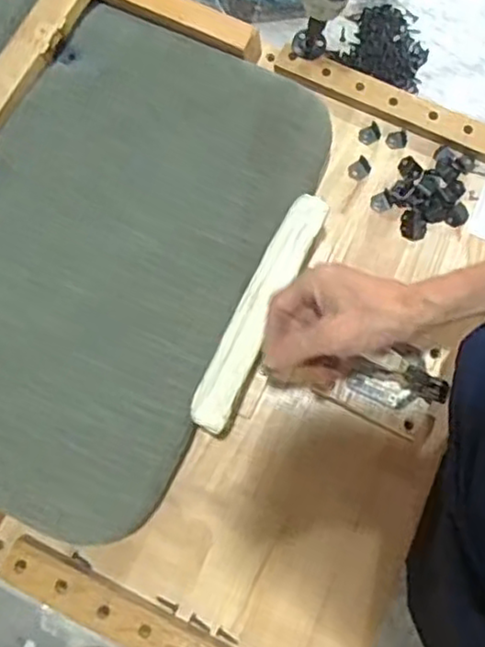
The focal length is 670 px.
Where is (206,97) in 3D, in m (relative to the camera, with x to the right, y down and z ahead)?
(-0.034, -0.208, 0.603)

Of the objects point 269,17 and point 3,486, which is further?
point 269,17

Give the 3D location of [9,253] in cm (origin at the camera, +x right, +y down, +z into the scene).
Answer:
(-20.0, -6.5, 61.0)

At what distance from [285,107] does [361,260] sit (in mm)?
167

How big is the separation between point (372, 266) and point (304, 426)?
16.1cm

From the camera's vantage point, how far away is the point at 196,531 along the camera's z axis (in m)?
0.628

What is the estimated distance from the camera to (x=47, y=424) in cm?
58.5

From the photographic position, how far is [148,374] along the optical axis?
57.9 cm

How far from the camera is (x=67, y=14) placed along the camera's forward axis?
0.621m

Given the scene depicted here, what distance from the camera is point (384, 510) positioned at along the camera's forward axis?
616 mm

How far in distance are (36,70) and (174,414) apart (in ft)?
1.112

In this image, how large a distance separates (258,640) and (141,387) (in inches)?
8.81

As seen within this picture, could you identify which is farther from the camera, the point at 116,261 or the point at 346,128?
the point at 346,128

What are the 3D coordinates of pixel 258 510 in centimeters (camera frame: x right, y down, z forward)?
(1.7, 15.3, 62.2)

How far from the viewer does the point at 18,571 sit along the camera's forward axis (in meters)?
0.614

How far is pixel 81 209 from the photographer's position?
1.987ft

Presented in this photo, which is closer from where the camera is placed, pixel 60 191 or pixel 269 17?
pixel 60 191

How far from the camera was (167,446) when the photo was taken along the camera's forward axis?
0.580 metres

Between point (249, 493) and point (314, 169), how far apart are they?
0.943 ft

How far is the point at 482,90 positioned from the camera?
674 millimetres

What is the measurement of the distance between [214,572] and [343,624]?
113mm
